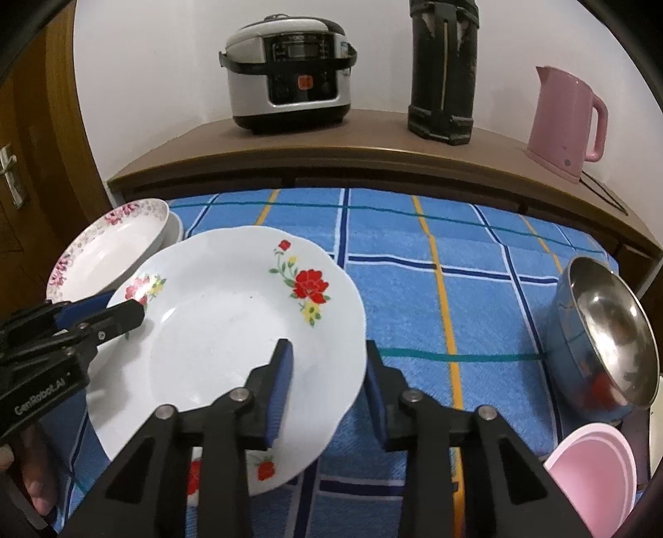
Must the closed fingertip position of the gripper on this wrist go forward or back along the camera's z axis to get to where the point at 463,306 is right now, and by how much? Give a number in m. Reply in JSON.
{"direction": "forward", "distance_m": 0.035}

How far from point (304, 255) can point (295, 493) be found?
0.131 metres

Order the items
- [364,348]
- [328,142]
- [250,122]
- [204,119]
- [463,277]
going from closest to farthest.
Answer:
[364,348]
[463,277]
[328,142]
[250,122]
[204,119]

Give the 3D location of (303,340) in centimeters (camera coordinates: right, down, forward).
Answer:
(-1.1, 3.1, 13.2)

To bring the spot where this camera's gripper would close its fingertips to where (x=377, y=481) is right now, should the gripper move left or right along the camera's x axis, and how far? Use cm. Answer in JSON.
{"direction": "right", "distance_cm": 2.5}

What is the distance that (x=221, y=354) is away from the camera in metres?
0.135

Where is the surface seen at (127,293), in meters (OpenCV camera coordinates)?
(-0.137, 0.008, 0.138)

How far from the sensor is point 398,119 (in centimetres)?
44.8

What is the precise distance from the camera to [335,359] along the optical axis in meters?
0.109

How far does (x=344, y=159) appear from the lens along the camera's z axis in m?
0.285

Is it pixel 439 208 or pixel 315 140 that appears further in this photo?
pixel 315 140

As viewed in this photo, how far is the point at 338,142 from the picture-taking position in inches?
11.48

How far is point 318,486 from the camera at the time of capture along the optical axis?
9.3 centimetres

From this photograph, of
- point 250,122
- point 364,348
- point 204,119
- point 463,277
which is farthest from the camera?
point 204,119

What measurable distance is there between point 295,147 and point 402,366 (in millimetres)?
275

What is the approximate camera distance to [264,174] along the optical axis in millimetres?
318

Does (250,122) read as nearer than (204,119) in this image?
Yes

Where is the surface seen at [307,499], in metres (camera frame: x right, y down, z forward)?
(-0.008, 0.104, 0.087)

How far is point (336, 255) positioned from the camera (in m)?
0.200

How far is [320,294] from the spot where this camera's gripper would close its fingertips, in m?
0.031

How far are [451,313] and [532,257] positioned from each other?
140mm

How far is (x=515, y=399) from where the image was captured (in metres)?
0.112

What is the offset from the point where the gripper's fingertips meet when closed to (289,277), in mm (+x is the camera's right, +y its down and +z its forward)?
(-21, -39, 20)

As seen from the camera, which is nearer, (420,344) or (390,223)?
(420,344)

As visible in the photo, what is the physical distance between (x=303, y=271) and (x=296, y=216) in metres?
0.115

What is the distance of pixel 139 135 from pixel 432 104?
0.576 metres

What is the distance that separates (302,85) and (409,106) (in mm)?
186
